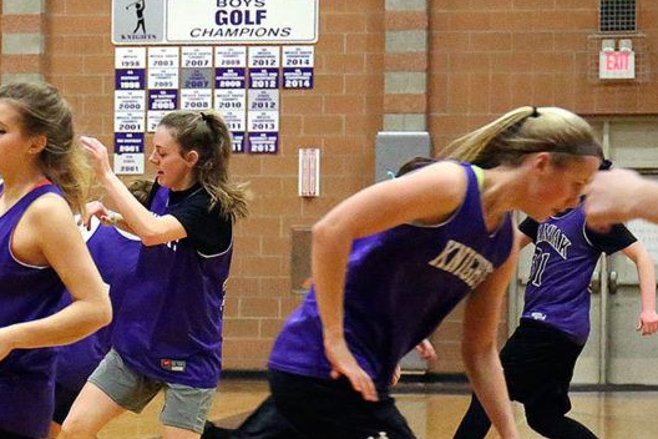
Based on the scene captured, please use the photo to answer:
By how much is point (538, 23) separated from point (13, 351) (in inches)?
412

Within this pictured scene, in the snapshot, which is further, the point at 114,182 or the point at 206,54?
the point at 206,54

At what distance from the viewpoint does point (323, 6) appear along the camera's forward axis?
45.1ft

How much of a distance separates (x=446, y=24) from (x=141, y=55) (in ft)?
9.73

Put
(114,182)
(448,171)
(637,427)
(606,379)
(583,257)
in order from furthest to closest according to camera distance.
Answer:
(606,379) → (637,427) → (583,257) → (114,182) → (448,171)

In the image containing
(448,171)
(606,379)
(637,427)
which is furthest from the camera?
(606,379)

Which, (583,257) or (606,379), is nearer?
(583,257)

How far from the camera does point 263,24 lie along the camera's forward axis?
45.3ft

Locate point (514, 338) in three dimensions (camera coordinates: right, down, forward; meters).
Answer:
(0.85, 0.54, 6.51)

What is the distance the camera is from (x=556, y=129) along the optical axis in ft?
10.4

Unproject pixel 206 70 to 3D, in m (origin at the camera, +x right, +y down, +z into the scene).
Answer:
(-1.18, -1.43, 13.90)

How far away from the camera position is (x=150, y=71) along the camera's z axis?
14.0 m

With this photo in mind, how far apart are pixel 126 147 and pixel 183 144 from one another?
913 centimetres

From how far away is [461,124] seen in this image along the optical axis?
13612 millimetres

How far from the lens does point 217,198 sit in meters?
5.00

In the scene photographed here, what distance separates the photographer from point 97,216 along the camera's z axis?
219 inches

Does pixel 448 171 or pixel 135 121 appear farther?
pixel 135 121

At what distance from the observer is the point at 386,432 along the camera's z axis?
3.18 metres

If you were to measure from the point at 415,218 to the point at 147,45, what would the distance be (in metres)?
11.2

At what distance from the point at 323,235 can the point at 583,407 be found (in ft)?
29.0

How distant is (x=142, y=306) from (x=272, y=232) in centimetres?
869

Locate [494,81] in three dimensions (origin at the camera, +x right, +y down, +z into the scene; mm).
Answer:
(1558, -1296, 13574)

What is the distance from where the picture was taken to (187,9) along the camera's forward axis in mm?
13928
